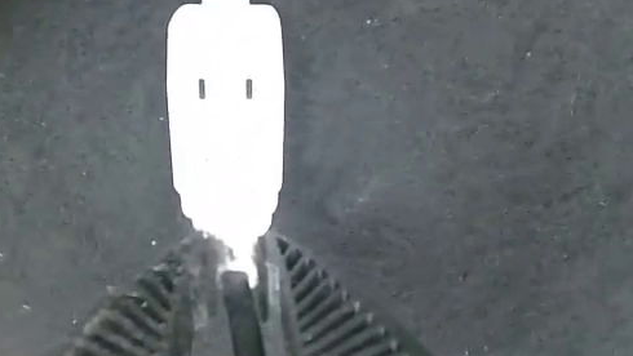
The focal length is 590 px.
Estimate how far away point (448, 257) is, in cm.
19.3
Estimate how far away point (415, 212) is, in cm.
18.5
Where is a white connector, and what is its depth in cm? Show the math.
Position in the image: (225, 63)
Edge pixels: (169, 116), (283, 116)
Size in pixels = 283 − 169 = 114 px
True size ≈ 2.8 cm
Distance = focal length × true size ÷ size in pixels = 590 × 2.8 ÷ 114 = 14.5 cm
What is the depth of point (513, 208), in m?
0.185
